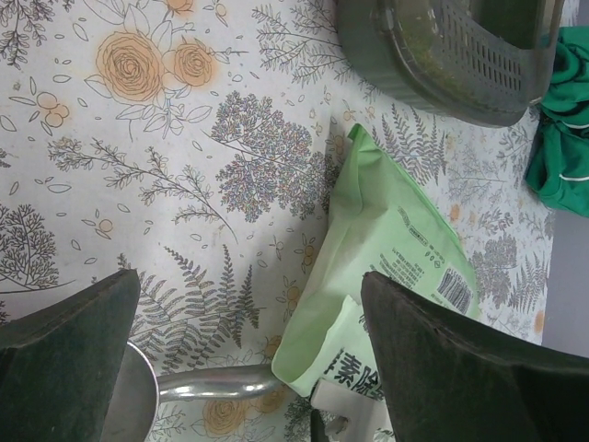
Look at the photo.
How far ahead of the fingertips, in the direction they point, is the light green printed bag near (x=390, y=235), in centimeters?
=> about 10.9 centimeters
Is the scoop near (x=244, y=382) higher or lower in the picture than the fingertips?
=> lower
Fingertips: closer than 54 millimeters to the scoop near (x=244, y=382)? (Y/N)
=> N
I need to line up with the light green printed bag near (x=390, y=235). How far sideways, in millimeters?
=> right 106 millimeters
